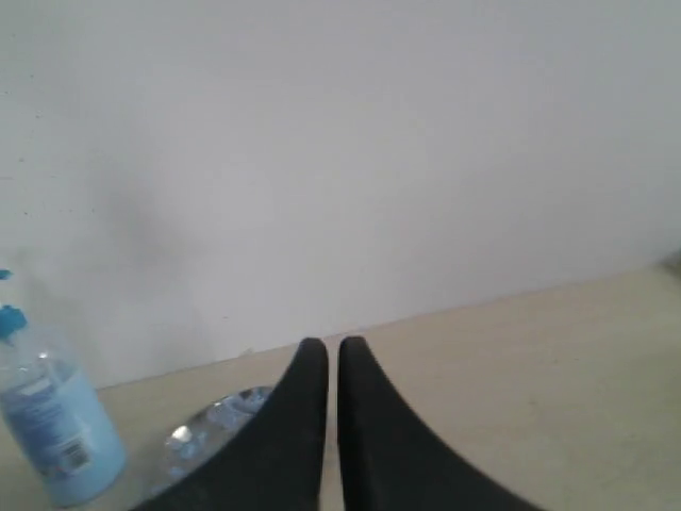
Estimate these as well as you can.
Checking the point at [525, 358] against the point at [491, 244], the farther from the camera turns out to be the point at [491, 244].
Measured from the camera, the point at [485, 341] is 64.8 centimetres away.
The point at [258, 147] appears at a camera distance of 63.9 centimetres.
